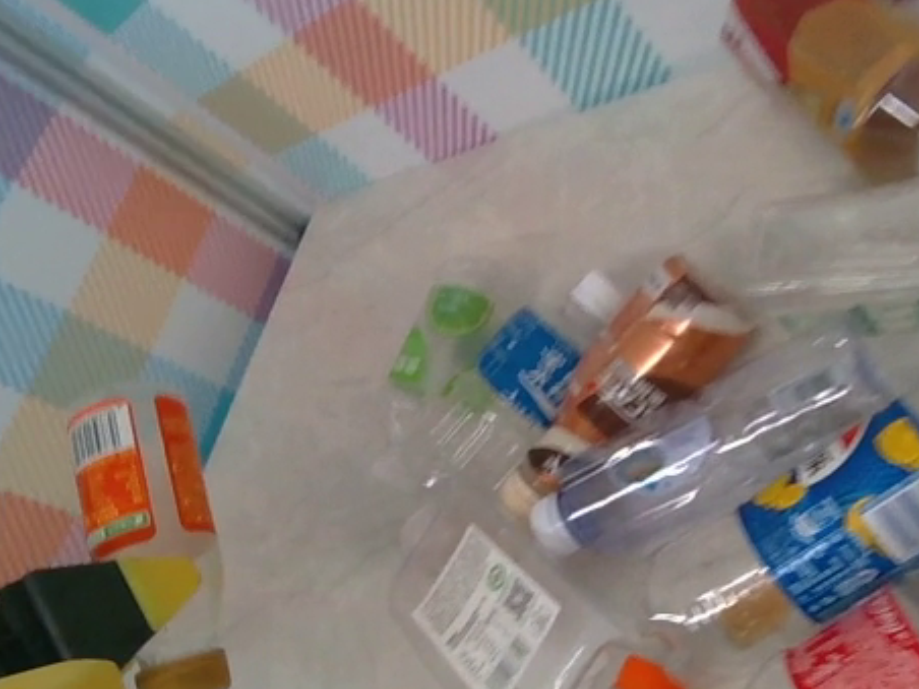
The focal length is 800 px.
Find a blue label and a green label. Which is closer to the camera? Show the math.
Blue label: pixel (873, 511), depth: about 28.8 cm
Green label: pixel (456, 307), depth: about 51.9 cm
Depths: 28.8 < 51.9
Answer: blue label
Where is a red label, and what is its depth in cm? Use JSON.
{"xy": [863, 673], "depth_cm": 26.2}
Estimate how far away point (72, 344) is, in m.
0.761
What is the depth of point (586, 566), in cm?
40.7
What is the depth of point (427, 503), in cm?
48.0
